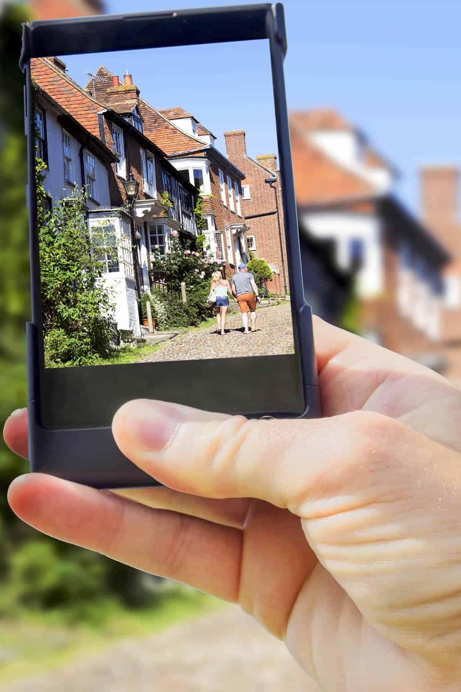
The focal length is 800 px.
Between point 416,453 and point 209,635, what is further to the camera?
point 209,635

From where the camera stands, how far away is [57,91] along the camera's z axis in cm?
90

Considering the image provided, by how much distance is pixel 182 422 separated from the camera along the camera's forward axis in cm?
82

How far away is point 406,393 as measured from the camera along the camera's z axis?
977 mm

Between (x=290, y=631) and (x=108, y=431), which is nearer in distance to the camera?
(x=108, y=431)

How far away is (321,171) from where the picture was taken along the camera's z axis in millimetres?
6372

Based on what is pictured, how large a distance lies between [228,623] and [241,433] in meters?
3.93

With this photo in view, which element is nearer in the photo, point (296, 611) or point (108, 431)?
point (108, 431)

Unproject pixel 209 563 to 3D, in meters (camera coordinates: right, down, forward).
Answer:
(-0.03, 0.29, 1.07)

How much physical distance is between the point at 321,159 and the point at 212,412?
5771 mm

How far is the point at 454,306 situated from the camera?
10.1 metres

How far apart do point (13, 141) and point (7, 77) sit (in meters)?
0.32

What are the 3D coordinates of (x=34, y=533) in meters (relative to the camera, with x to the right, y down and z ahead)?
(-0.97, 0.93, 4.00)

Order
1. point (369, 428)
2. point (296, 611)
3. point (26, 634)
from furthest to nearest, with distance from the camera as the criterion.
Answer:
1. point (26, 634)
2. point (296, 611)
3. point (369, 428)

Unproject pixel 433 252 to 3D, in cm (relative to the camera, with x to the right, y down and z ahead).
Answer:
(228, -105, 901)

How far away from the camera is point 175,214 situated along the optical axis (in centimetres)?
89

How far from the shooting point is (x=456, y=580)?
2.57 feet

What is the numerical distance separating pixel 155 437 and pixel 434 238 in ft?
28.2

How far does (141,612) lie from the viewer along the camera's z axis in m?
4.30

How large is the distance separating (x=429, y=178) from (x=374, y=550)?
10.2m

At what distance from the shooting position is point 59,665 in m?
3.73

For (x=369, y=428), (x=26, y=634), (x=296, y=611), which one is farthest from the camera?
(x=26, y=634)

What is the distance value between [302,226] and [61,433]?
4.58 metres
